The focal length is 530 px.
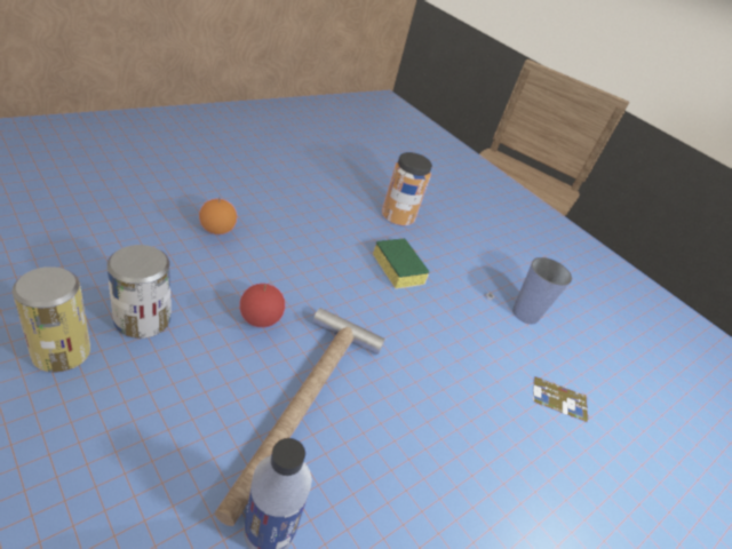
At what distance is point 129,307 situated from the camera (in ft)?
2.200

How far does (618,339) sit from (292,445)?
70.5 cm

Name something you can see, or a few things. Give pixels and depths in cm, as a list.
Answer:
- card (561, 399): 80.4 cm
- hammer (299, 404): 66.4 cm
- bottle (277, 496): 47.3 cm
- jar (406, 188): 100.0 cm

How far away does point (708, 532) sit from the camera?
68.8 cm

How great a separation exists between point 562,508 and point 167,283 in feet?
1.907

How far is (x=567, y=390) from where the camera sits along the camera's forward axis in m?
0.822

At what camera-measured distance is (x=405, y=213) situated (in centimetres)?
103.6

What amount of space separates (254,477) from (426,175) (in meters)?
0.668

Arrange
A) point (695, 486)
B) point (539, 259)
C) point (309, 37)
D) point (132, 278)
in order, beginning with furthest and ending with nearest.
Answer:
point (309, 37) → point (539, 259) → point (695, 486) → point (132, 278)

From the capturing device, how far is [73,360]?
2.122 feet

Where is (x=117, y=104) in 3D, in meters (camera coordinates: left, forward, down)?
(0.541, 1.146, -0.369)

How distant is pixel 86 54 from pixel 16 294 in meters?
0.682

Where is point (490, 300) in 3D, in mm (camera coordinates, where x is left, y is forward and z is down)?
(-223, 946, 46)

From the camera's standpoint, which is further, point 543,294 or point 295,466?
point 543,294

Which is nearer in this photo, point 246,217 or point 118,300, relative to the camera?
point 118,300

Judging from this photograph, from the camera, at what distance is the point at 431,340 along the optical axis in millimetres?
839

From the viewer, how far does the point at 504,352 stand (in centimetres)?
85.5

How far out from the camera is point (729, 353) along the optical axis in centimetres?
98.9
